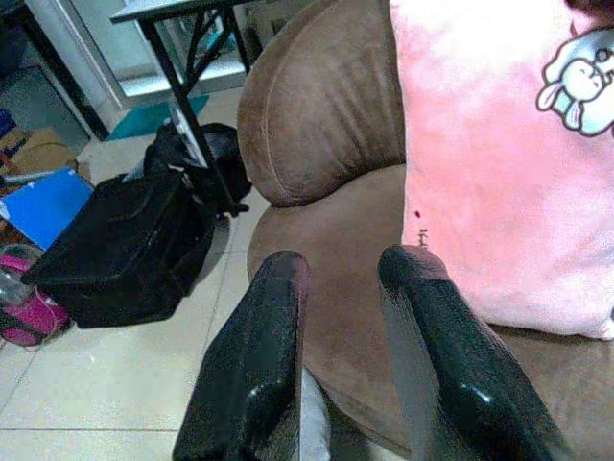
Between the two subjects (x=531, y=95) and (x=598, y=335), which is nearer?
(x=531, y=95)

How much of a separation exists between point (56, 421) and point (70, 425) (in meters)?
0.054

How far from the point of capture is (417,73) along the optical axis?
424 mm

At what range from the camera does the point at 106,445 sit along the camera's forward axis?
36.93 inches

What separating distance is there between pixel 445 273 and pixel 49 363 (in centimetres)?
139.5

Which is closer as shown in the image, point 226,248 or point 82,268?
point 82,268

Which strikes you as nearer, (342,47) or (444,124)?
(444,124)

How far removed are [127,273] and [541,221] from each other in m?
0.937

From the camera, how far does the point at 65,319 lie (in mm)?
1199

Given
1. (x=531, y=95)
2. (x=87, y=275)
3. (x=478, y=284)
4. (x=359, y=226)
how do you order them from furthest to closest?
(x=87, y=275) → (x=359, y=226) → (x=478, y=284) → (x=531, y=95)

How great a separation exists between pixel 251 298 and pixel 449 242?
424 millimetres

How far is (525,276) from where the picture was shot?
0.418 meters

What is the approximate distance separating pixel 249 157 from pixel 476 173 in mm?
454

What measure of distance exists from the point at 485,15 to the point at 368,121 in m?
0.409

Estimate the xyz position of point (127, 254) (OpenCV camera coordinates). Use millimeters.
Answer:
(-486, 63, 1040)

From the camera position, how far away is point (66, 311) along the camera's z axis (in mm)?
1151

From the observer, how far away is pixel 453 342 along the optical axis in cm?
6.3

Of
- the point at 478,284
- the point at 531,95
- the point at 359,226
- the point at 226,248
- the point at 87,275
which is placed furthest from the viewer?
the point at 226,248

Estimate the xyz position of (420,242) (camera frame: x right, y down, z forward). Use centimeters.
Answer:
(14.2, 1.4, 49.4)

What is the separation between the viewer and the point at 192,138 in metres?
1.239

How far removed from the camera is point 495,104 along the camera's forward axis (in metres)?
0.373

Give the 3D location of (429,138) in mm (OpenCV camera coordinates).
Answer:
(135, -104, 435)

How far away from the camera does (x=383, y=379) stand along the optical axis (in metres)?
0.529
